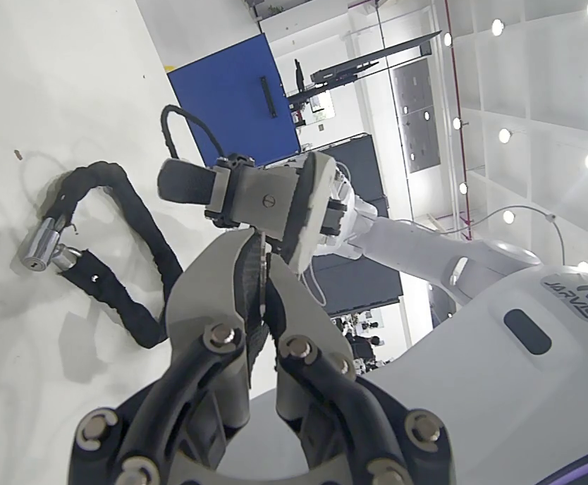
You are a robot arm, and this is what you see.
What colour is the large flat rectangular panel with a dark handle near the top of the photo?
Dark blue
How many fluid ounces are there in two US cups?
There are 16 US fluid ounces in two US cups.
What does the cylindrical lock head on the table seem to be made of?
It seems to be made of metal.
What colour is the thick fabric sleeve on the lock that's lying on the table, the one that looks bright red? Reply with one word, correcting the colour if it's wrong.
Black
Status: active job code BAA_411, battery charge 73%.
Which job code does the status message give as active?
The active job code is BAA_411.
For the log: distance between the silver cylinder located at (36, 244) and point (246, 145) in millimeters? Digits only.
1021
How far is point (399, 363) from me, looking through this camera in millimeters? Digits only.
467
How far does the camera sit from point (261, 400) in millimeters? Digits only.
486
